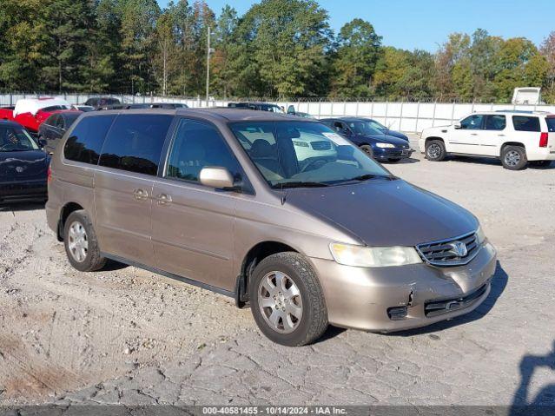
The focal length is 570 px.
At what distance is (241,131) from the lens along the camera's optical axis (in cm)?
506

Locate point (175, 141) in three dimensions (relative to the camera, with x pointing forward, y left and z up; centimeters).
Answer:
(528, 96, 62)

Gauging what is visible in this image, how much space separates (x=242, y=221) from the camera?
181 inches

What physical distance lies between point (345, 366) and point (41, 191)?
750cm

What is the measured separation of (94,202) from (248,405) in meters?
3.24

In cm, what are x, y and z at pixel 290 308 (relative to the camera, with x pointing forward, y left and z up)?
(434, -10, -77)

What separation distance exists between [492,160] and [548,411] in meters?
19.7

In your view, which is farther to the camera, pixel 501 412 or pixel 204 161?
pixel 204 161

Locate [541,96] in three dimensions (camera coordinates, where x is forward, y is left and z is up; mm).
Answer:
(55738, -25988, 10944)

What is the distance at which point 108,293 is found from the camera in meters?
5.61

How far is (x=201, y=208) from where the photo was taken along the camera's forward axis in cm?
488

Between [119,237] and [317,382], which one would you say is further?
[119,237]

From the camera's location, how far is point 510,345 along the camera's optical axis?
4556 millimetres

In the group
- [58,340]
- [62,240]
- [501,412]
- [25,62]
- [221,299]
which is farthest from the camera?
[25,62]

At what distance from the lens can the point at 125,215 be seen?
220 inches

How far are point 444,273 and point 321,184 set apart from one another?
1.27 metres

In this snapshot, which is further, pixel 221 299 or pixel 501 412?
pixel 221 299

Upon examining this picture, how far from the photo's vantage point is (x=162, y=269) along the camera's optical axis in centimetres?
532

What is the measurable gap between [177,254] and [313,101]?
49.0 metres

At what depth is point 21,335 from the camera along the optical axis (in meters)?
4.59

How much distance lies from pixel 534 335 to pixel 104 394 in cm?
346

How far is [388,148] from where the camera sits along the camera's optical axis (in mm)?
18733

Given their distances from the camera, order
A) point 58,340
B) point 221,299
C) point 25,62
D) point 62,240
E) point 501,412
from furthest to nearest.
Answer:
point 25,62, point 62,240, point 221,299, point 58,340, point 501,412
